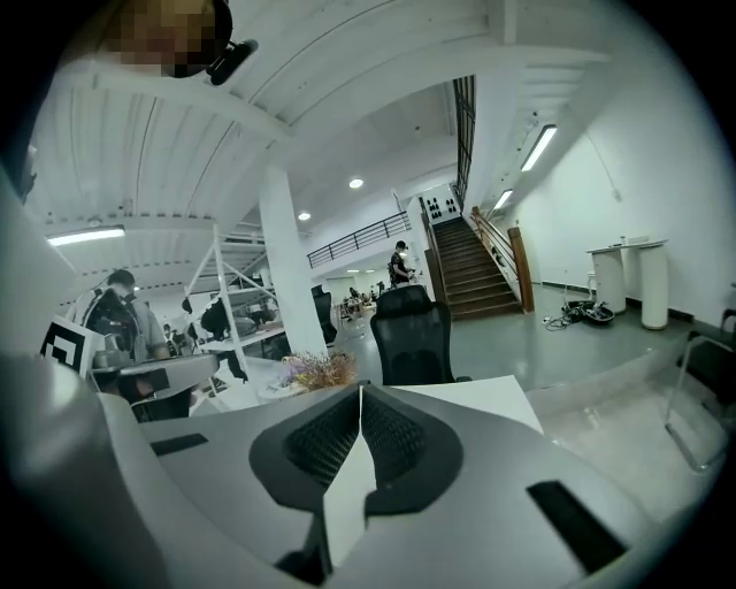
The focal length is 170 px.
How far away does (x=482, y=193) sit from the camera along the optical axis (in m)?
3.23

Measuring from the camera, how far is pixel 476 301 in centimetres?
262.8

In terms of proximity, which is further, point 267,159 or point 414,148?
point 414,148

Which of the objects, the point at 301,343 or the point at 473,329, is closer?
the point at 301,343

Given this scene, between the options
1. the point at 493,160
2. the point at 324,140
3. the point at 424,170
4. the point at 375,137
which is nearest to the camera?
the point at 324,140

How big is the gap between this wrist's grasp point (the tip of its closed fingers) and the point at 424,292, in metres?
0.94

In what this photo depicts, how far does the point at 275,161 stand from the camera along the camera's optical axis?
129.5 cm

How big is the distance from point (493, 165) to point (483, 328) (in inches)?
109.13

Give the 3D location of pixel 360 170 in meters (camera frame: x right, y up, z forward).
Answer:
(-0.201, 4.227, 5.065)

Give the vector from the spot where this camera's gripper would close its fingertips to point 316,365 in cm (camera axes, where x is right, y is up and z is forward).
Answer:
(-15.6, -17.1, 43.1)

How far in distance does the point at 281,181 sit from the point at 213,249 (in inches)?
35.97

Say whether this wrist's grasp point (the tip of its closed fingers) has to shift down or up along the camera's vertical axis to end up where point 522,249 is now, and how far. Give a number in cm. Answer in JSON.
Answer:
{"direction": "up", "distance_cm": 73.9}

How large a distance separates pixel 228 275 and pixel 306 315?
4.423ft

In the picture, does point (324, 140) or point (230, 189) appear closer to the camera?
point (324, 140)

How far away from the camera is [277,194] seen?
4.548ft

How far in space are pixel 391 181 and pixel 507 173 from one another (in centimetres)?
440.5

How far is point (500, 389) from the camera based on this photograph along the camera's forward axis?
17.21 inches

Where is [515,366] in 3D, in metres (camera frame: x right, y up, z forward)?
(1.313, -0.611, 1.190)

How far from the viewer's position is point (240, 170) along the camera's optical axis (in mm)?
1409

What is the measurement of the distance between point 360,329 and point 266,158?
11.729 feet

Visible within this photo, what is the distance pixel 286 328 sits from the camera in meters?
1.44

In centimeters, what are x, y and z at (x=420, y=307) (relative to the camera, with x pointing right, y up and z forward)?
(31.9, -6.4, 100.3)

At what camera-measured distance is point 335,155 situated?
4159mm

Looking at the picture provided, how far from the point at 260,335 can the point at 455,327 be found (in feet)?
8.42

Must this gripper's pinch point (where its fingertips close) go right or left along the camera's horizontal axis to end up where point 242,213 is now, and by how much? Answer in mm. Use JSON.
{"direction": "left", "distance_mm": 1555}

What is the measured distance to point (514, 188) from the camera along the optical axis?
295.0 centimetres

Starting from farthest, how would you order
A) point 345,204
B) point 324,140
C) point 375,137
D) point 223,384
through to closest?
point 345,204 → point 375,137 → point 223,384 → point 324,140
